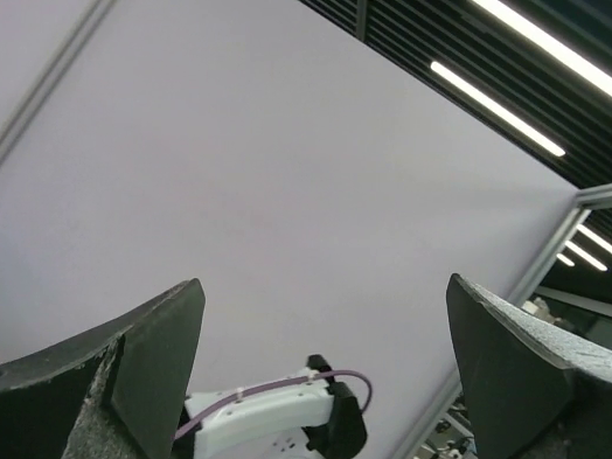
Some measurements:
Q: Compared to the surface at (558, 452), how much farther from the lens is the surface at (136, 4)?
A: About 0.867 m.
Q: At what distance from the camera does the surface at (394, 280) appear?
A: About 0.881 m.
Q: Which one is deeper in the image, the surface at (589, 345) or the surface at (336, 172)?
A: The surface at (336, 172).
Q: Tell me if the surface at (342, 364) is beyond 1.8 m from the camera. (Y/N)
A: N.
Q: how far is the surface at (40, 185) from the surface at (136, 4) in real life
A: About 0.420 m.
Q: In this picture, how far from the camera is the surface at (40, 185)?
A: About 0.962 m.
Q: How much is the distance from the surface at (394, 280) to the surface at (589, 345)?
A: About 0.805 m.
